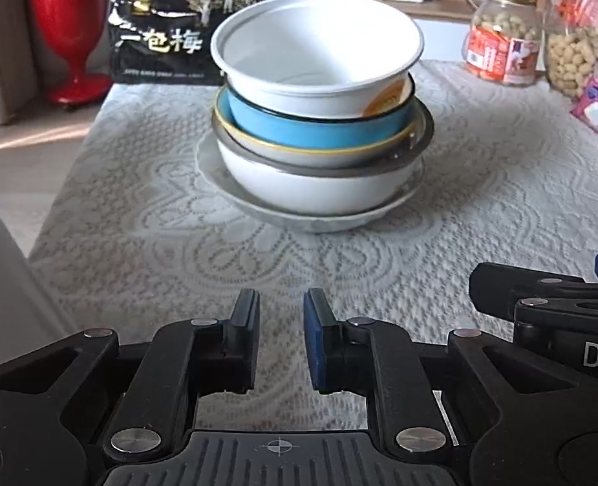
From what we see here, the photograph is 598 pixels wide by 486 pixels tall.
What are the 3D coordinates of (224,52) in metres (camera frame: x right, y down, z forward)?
(-0.053, -0.135, 0.323)

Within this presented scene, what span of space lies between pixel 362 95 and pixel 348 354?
216 mm

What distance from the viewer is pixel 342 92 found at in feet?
0.913

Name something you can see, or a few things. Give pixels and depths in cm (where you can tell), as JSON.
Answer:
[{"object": "stacked bowls", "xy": [319, 118], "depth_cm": 29.4}, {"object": "lace-covered table", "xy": [160, 246]}]

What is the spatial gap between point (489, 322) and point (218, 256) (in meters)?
0.196

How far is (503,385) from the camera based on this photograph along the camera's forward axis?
0.076 m

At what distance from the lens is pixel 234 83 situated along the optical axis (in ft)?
1.009

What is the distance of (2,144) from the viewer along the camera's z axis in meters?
1.264

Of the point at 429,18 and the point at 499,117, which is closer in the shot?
the point at 499,117

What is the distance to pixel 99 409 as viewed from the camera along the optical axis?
80mm

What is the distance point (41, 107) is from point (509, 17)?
4.861ft

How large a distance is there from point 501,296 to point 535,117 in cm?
52.3

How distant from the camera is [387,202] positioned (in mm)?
350

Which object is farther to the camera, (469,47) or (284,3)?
(469,47)

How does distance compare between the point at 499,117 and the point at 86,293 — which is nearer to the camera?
the point at 86,293

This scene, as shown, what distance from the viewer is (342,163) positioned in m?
0.313

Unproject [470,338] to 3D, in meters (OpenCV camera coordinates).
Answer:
(0.036, 0.021, 0.097)

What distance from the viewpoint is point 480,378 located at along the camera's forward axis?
0.079 m
